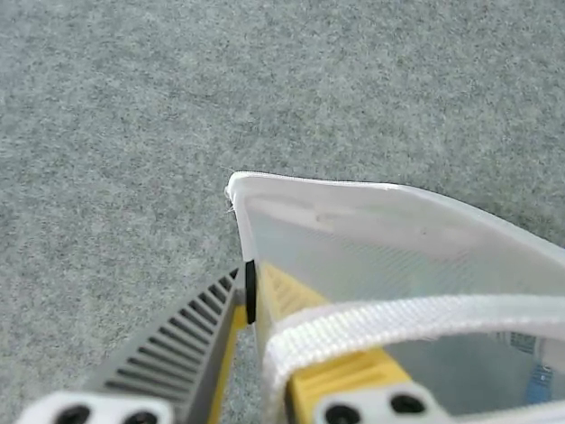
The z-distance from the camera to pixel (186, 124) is 300 mm.
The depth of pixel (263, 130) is 305 mm.
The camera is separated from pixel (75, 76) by 298 mm.
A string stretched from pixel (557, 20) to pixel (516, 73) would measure 70 mm.
